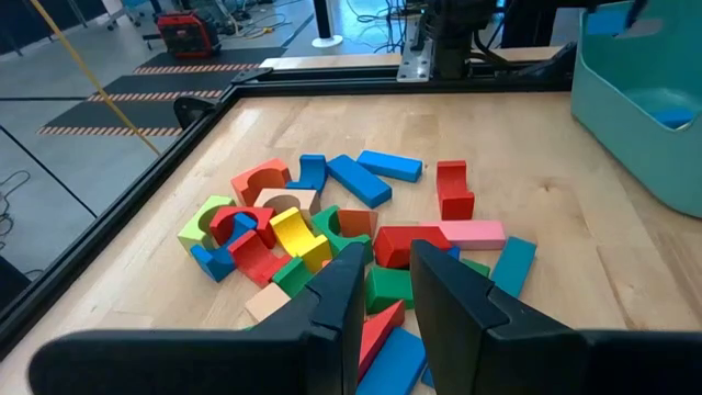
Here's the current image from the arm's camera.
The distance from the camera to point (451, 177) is 376 mm.
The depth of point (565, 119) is 467 mm.
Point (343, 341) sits 66 mm from the camera.
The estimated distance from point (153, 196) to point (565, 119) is 543 mm.
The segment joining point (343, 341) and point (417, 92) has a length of 549 mm.
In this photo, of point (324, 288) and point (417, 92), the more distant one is point (417, 92).
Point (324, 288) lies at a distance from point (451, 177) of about 323 mm.
